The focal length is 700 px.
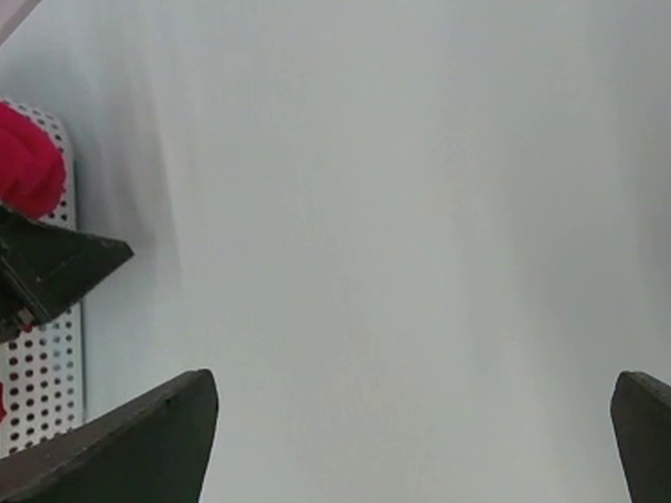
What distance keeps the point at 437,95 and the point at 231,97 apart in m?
0.171

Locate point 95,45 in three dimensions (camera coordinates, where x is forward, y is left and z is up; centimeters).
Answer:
(61.2, 19.4, 16.7)

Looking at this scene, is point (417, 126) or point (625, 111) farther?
point (417, 126)

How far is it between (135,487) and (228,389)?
384 millimetres

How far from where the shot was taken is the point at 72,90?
0.639 metres

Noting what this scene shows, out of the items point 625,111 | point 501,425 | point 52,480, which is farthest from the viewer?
point 501,425

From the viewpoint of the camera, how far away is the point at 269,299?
0.460 metres

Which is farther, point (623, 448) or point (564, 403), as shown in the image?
point (564, 403)

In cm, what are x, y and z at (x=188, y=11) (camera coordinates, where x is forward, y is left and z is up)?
(52.4, 10.2, 16.9)

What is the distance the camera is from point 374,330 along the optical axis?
15.67 inches

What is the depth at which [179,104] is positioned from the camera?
1.741 ft

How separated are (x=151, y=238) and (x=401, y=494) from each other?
286 millimetres

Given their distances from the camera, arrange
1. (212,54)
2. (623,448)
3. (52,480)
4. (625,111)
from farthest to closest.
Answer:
(212,54) → (625,111) → (623,448) → (52,480)

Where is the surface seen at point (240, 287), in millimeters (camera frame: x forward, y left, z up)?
(481, 63, -25)

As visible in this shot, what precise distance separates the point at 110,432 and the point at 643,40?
27.8 cm

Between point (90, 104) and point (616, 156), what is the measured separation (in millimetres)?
459

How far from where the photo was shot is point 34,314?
18.00 inches

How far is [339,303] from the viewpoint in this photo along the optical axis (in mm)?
418

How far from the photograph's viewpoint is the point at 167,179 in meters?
0.541

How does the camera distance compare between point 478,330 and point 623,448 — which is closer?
point 623,448

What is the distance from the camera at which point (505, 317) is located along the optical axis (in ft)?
1.115

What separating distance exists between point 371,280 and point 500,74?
0.434 ft

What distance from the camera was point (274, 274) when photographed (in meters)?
0.458
